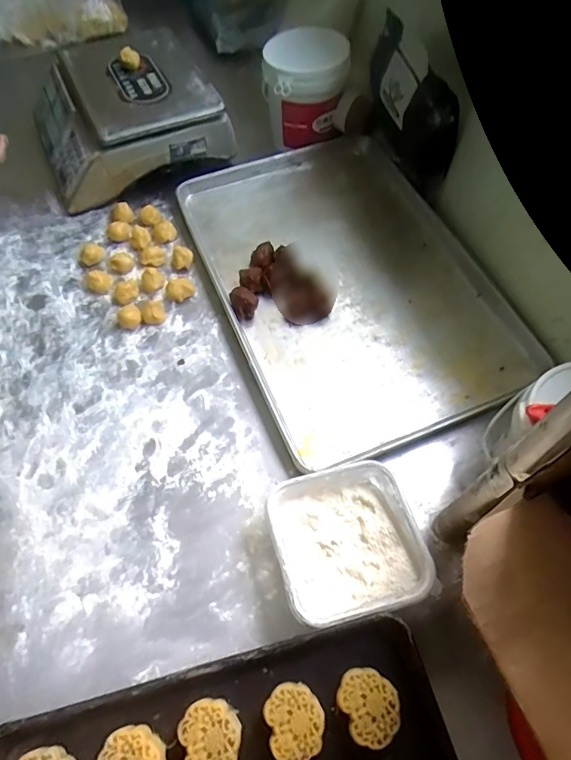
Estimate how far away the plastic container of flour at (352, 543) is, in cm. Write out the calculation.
Edges: (330, 468), (370, 615)
Actual span ≈ 17.6 cm
Apparent span = √((370 - 330)² + (615 - 468)²) = 152 px
Focal length ≈ 470 px
Distance from the camera = focal length × actual span / apparent span = 470 × 17.6 / 152 = 54.4 cm
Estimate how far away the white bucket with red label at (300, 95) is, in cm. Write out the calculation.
Edges: (305, 26), (305, 146)
Actual span ≈ 22.3 cm
Apparent span = 146 - 26 = 120 px
Distance from the camera = focal length × actual span / apparent span = 470 × 22.3 / 120 = 87.3 cm
